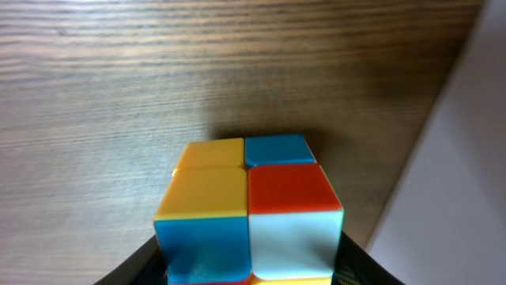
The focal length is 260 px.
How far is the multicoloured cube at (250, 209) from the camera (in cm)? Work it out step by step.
True size ≈ 5.1 cm
Endpoints: (158, 209), (342, 209)
Size in pixels = 342 − 158 = 184 px
Depth = focal length × true size ÷ size in pixels = 260 × 5.1 ÷ 184 = 7.2 cm
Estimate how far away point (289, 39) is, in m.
0.107
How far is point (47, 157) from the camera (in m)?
0.133
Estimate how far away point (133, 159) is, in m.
0.134
